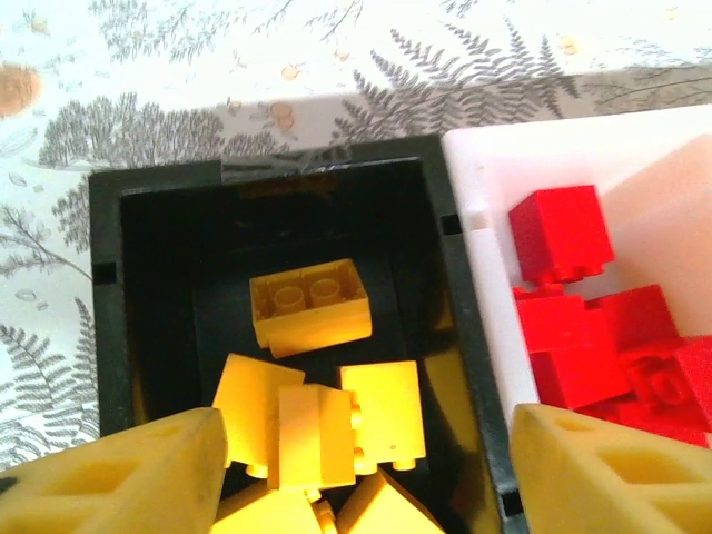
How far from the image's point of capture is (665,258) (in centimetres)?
19.9

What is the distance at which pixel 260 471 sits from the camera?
166mm

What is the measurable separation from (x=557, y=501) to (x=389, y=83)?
228 mm

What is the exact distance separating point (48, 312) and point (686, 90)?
1.251 feet

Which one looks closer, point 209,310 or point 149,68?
point 209,310

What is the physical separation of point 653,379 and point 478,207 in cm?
10.8

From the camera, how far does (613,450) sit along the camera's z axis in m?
0.07

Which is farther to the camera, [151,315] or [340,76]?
[340,76]

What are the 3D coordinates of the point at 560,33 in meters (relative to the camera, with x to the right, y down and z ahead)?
(0.126, -0.147, 0.269)

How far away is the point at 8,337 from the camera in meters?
0.20

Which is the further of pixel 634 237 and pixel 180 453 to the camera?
pixel 634 237

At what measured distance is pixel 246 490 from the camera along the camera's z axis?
6.78 inches

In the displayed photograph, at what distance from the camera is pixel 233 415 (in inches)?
6.59

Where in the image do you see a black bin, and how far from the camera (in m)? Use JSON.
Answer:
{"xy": [106, 312], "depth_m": 0.130}

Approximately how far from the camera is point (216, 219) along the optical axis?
16.9 centimetres

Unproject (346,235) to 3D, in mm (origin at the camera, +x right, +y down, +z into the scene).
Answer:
(-7, -16, 221)

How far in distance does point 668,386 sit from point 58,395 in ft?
0.85

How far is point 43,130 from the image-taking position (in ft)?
0.72

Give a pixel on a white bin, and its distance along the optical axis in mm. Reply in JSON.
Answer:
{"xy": [477, 189], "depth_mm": 152}
